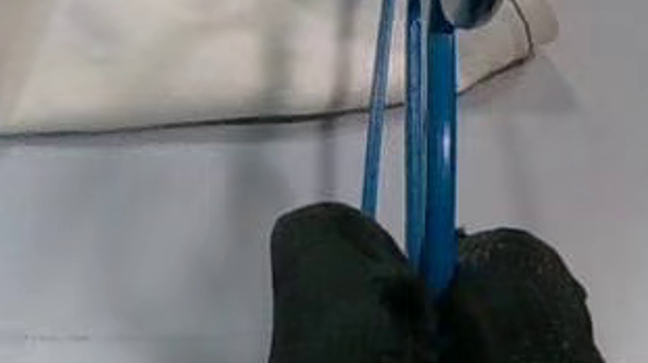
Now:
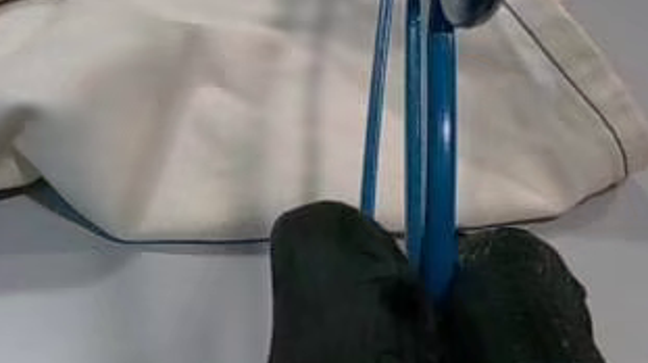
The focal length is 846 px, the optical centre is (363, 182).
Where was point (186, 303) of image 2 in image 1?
[65, 195]
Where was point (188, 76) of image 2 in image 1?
out of view
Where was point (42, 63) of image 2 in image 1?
out of view
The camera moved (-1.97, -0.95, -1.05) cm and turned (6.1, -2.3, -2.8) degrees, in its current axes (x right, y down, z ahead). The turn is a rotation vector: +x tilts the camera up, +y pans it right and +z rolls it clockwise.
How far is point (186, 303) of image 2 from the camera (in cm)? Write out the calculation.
Same point in image 1: (65, 195)
Lens distortion: small
Without the rotation = (65, 195) rotated by (-6.1, 2.3, 2.8) degrees = (98, 271)
Parallax in x = 98 - 186 = -88 px
Pixels from centre = 98 - 363 = -265 px
Depth = (focal length × move right - pixels from centre × move ahead) / parallax = (846 × (-1.97) - (-265) × (-1.05)) / (-88) = (-1666.62 - 278.25) / (-88) = -1944.87 / (-88) = 22.1 cm
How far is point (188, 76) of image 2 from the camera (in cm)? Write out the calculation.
Same point in image 1: out of view, so can't triangulate
Estimated depth ≈ 26.3 cm
